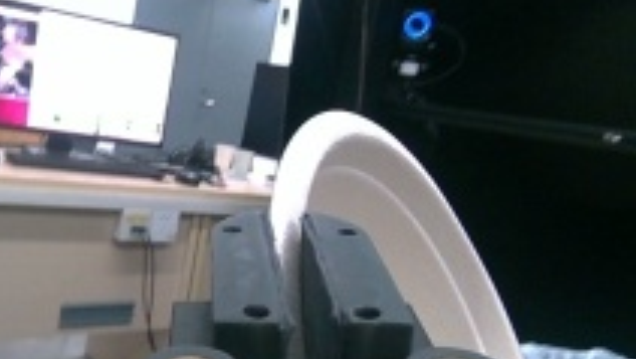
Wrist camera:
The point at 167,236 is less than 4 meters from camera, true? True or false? true
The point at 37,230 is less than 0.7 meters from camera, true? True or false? false
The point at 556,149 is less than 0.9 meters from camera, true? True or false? false
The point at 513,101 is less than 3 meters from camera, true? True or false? true
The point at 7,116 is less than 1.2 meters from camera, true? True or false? false
